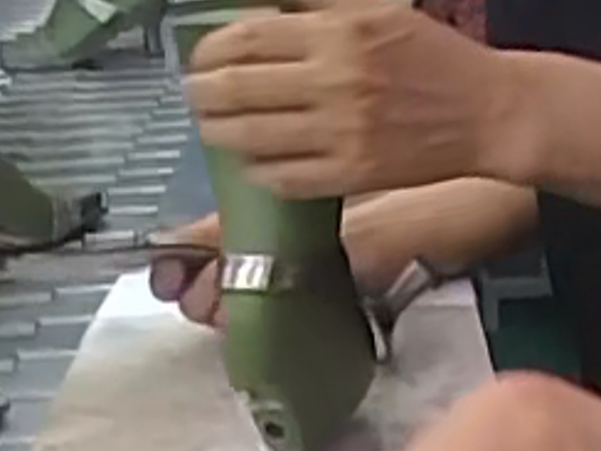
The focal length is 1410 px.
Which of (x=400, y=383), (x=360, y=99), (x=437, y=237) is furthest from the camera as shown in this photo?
(x=437, y=237)

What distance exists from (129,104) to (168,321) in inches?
38.99

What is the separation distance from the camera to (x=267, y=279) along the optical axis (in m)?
0.671

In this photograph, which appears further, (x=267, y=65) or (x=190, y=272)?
(x=190, y=272)

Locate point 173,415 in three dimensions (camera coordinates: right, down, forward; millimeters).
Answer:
(-72, 108, 820)

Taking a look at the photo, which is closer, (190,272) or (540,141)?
(540,141)

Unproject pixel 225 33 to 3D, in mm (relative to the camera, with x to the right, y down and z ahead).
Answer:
(-34, -88, 653)

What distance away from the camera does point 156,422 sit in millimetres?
811

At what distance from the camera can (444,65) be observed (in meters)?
0.626

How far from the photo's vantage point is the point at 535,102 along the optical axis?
637 mm

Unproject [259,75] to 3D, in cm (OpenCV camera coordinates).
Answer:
(-1.8, -6.7, 62.9)

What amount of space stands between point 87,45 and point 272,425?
1476mm

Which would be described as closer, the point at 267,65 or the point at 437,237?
the point at 267,65

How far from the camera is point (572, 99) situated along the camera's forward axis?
2.106 feet

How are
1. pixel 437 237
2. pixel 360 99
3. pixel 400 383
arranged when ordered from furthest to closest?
pixel 437 237, pixel 400 383, pixel 360 99

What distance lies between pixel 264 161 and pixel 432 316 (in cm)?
28.8

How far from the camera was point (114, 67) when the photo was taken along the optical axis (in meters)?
2.081

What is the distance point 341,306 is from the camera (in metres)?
0.723

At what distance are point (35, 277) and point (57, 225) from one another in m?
0.102

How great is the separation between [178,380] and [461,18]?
1839 millimetres

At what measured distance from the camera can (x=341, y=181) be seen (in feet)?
2.076

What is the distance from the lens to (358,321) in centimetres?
73.9

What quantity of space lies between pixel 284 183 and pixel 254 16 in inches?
3.12
